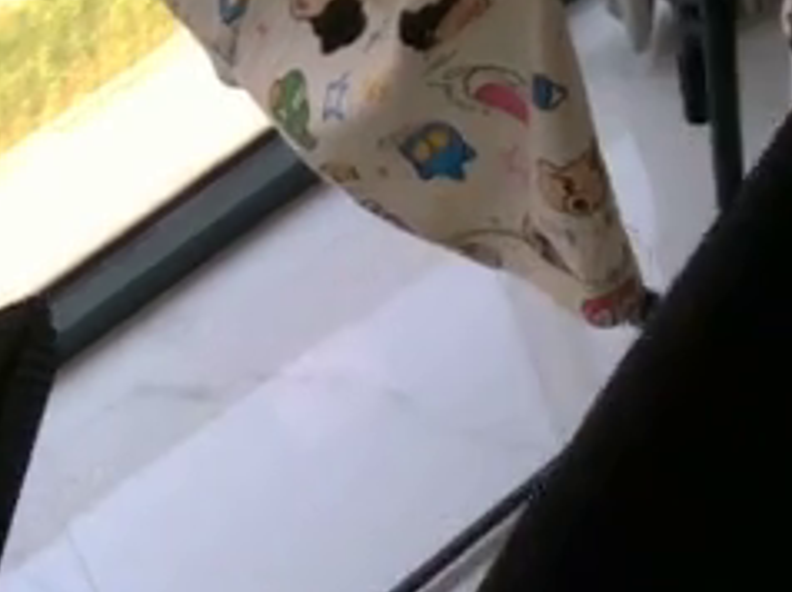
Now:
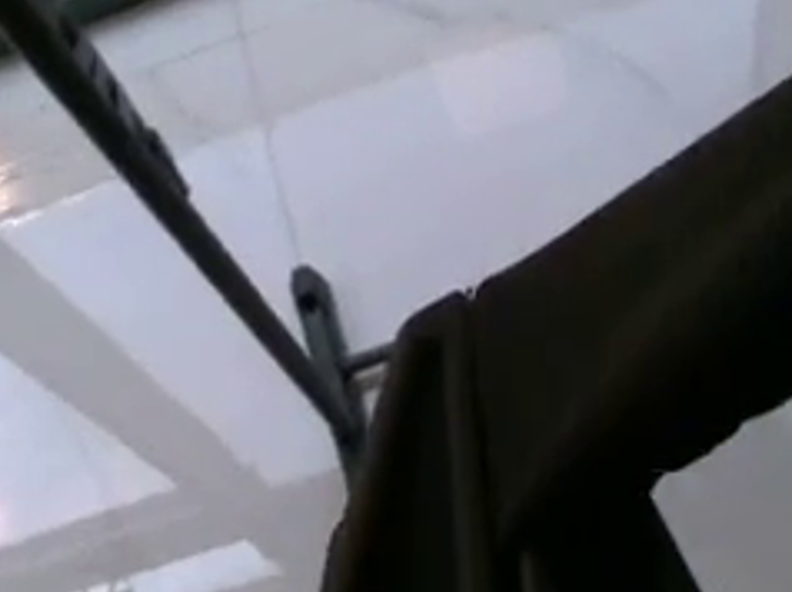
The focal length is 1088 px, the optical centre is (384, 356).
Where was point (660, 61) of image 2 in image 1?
[401, 377]
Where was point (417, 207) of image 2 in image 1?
[225, 575]
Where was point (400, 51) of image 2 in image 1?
[175, 434]
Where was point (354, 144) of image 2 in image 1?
[154, 532]
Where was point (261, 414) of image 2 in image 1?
out of view
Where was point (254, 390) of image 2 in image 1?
out of view
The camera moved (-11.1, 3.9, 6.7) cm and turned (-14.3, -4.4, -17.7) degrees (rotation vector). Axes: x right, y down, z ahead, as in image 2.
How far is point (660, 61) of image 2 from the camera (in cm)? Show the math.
Match in image 1: (401, 377)
Lens distortion: small
With the camera's turn undone = (401, 377) rotated by (14.3, 4.4, 17.7) degrees = (521, 122)
Shift in x = 521 - 660 = -139 px
Pixels from centre = 521 - 384 = 137 px
Depth = (focal length · move right - pixels from centre · move ahead) / shift = (1088 · (-11.1) - 137 · 6.7) / (-139) = (-12076.8 - 917.9) / (-139) = -12994.7 / (-139) = 93.5 cm
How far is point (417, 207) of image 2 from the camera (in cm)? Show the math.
Match in image 1: (225, 575)
Lens distortion: small
With the camera's turn undone = (225, 575) rotated by (14.3, 4.4, 17.7) degrees = (294, 259)
Shift in x = 294 - 417 = -123 px
Pixels from centre = 294 - 384 = -90 px
Depth = (focal length · move right - pixels from centre · move ahead) / shift = (1088 · (-11.1) - (-90) · 6.7) / (-123) = (-12076.8 - (-603)) / (-123) = -11473.8 / (-123) = 93.3 cm
